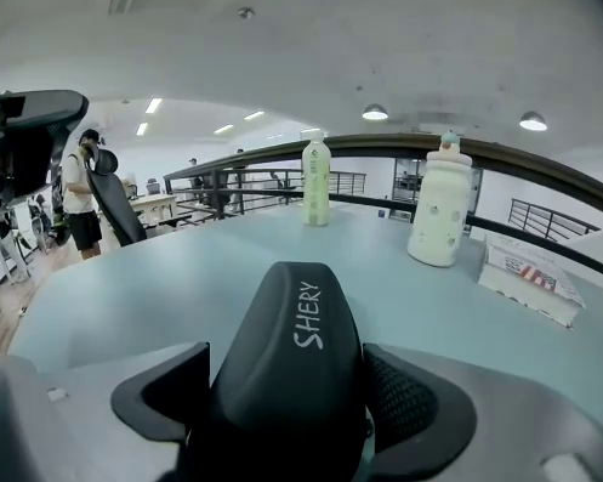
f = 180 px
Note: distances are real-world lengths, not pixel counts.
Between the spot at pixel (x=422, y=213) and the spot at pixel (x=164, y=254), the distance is 44.3 cm.
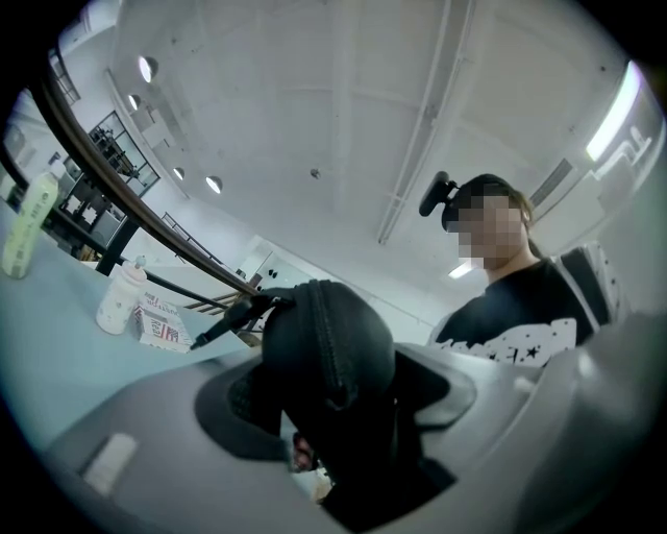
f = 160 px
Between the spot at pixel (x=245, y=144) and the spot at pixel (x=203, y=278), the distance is 342.4 cm.
